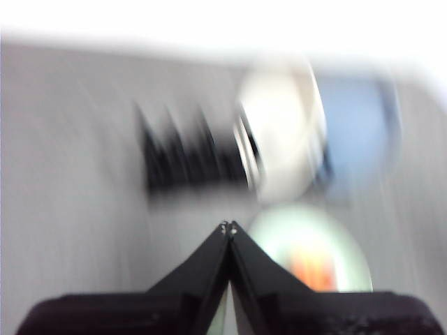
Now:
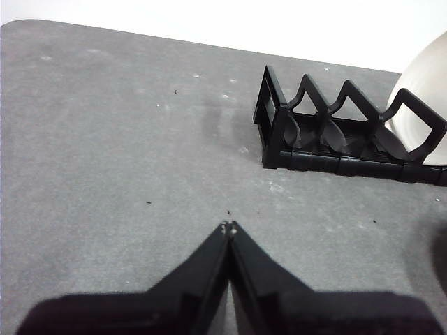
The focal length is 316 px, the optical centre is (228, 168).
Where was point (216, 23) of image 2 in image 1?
[110, 40]
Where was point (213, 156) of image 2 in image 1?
[108, 205]
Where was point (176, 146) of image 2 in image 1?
[79, 200]
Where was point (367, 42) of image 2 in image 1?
[248, 51]
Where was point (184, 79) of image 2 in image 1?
[83, 116]
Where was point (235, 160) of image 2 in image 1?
[125, 206]
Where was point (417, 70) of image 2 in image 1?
[262, 113]
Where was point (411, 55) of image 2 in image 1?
[285, 58]
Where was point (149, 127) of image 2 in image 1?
[56, 183]
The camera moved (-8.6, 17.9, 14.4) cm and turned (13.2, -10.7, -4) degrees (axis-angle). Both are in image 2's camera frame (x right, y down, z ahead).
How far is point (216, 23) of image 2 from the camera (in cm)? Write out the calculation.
Same point in image 1: (110, 40)
Lens distortion: small
Corrected for the turn = (110, 40) rotated by (-13.2, 10.7, 4) degrees = (185, 118)
Shift in y = 118 - 23 = 95 px
Pixels from centre = 118 - 168 = -50 px
Depth = (focal length * move down - pixels from centre * move ahead) / shift = (316 * 17.9 - (-50) * 14.4) / 95 = (5656.4 - (-720)) / 95 = 6376.4 / 95 = 67.1 cm
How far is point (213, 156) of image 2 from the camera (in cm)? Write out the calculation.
Same point in image 1: (108, 205)
Lens distortion: small
Corrected for the turn = (108, 205) rotated by (-13.2, 10.7, 4) degrees = (163, 272)
Shift in y = 272 - 156 = 116 px
Pixels from centre = 272 - 168 = 104 px
Depth = (focal length * move down - pixels from centre * move ahead) / shift = (316 * 17.9 - 104 * 14.4) / 116 = (5656.4 - 1497.6) / 116 = 4158.8 / 116 = 35.9 cm
